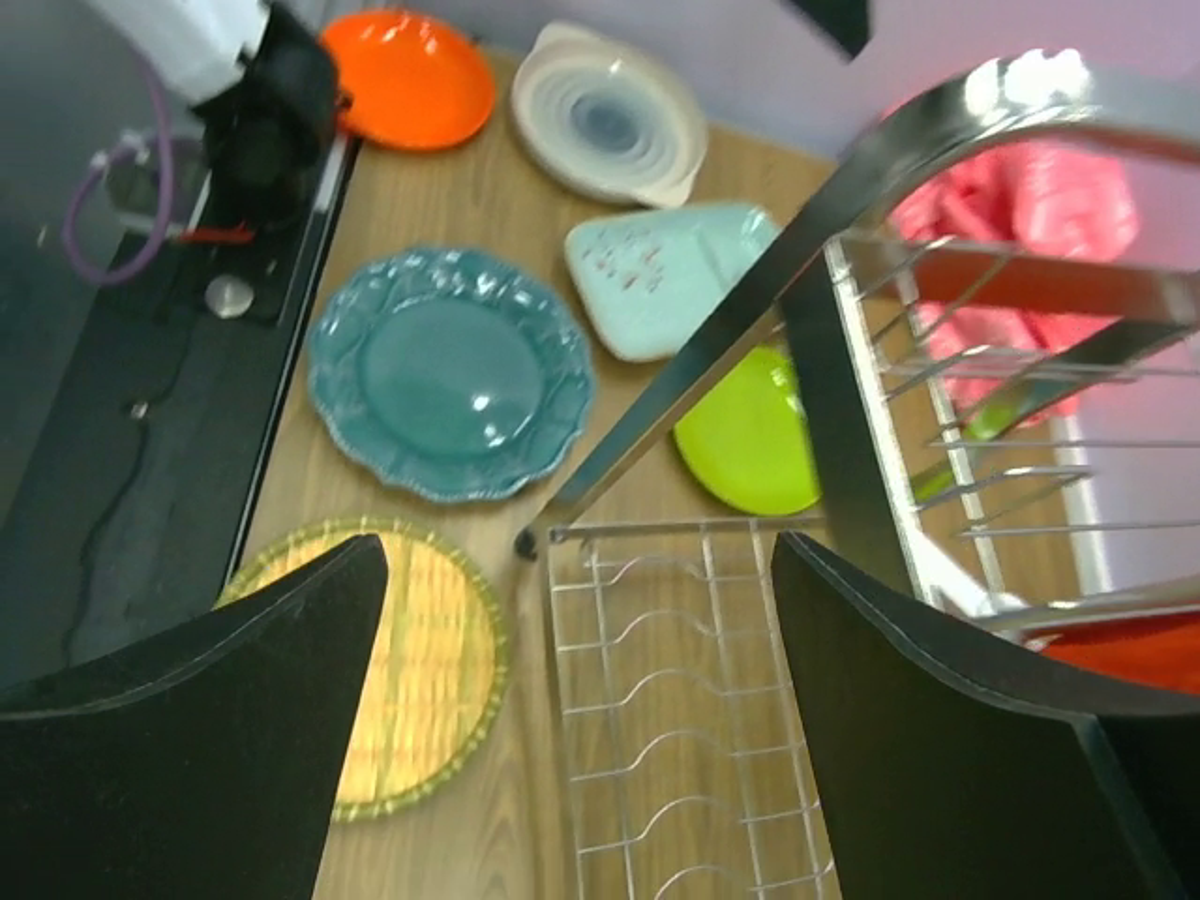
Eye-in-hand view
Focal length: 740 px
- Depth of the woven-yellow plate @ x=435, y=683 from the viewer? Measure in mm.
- 459 mm.
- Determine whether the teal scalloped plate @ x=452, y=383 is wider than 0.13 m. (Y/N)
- Y.
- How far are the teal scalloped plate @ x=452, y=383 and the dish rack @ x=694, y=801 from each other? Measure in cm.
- 33.8 cm.
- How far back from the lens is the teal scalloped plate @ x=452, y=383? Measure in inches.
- 21.4 in.
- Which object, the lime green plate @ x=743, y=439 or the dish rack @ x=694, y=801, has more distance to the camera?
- The lime green plate.
